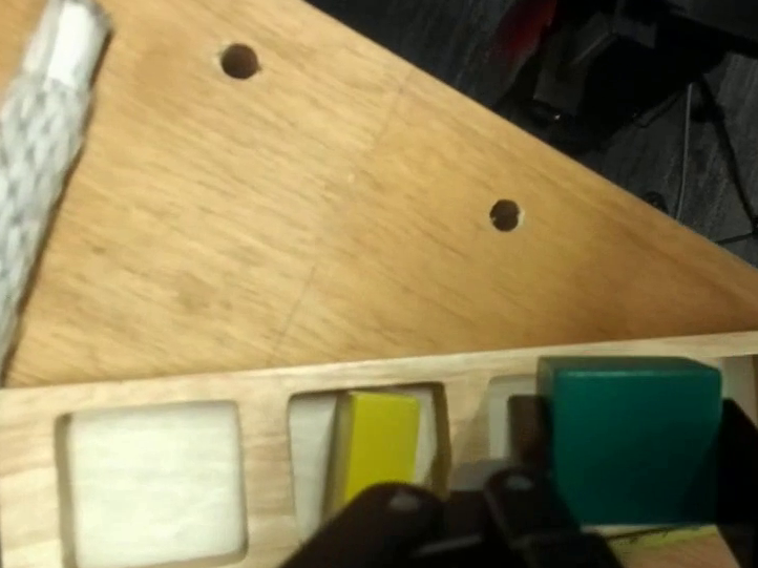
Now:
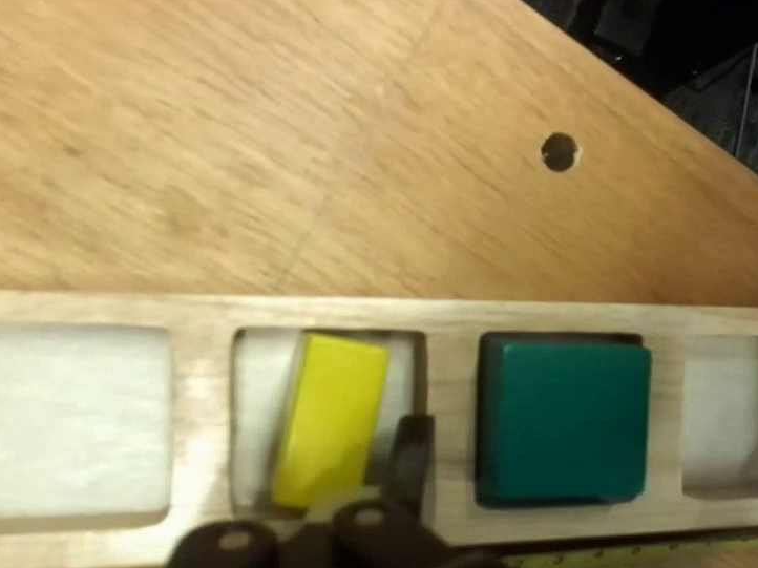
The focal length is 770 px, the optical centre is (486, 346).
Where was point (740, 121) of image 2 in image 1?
[684, 151]
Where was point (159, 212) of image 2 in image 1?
[173, 294]
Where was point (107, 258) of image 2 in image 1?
[133, 337]
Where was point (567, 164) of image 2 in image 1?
[513, 224]
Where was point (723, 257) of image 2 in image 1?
[653, 291]
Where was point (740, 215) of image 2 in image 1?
[664, 254]
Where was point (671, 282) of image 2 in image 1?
[610, 316]
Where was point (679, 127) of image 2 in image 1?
[605, 185]
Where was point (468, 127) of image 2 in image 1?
[427, 201]
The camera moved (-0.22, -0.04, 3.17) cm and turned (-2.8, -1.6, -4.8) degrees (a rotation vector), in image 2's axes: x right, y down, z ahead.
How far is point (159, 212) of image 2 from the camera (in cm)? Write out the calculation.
Same point in image 1: (173, 294)
Lens distortion: small
Without the rotation = (173, 294) rotated by (2.8, 1.6, 4.8) degrees = (203, 232)
Parallax in x = 203 - 159 = 44 px
Pixels from centre = 203 - 486 = -283 px
Depth = (focal length * move right - pixels from centre * move ahead) / parallax = (770 * (-0.22) - (-283) * 3.17) / 44 = (-169.4 - (-897.11)) / 44 = 727.71 / 44 = 16.5 cm
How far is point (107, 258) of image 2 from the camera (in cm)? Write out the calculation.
Same point in image 1: (133, 337)
Lens distortion: small
Without the rotation = (133, 337) rotated by (2.8, 1.6, 4.8) degrees = (161, 271)
Parallax in x = 161 - 107 = 54 px
Pixels from centre = 161 - 486 = -325 px
Depth = (focal length * move right - pixels from centre * move ahead) / parallax = (770 * (-0.22) - (-325) * 3.17) / 54 = (-169.4 - (-1030.25)) / 54 = 860.85 / 54 = 15.9 cm
